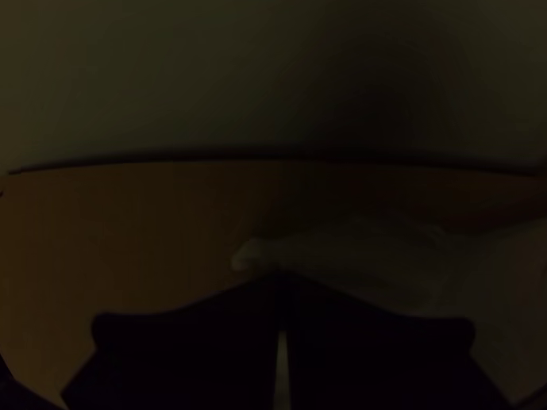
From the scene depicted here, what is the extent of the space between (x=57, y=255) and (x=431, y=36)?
428 mm

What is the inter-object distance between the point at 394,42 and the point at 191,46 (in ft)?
0.593

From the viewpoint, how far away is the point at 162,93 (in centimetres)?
22.4

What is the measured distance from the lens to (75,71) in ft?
0.567

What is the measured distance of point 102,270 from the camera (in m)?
0.214

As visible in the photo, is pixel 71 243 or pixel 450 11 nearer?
pixel 450 11

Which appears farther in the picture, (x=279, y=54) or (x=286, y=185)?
(x=286, y=185)

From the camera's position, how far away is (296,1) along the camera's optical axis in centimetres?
16.6

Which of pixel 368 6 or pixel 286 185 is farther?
pixel 286 185

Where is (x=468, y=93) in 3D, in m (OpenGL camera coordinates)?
(0.242, 0.140, -0.259)

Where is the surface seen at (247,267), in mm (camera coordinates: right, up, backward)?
(-21, -49, -210)

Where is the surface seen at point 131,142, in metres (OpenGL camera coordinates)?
(-0.156, 0.068, -0.267)

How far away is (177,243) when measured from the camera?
23.9 centimetres

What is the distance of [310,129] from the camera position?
0.300 metres

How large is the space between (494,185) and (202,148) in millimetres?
447

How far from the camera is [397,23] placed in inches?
7.31

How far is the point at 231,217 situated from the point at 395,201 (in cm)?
18.4

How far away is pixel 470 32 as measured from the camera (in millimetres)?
183

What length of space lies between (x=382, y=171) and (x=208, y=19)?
0.253 metres

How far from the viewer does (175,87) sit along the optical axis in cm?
22.3

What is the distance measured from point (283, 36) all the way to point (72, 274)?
287 millimetres
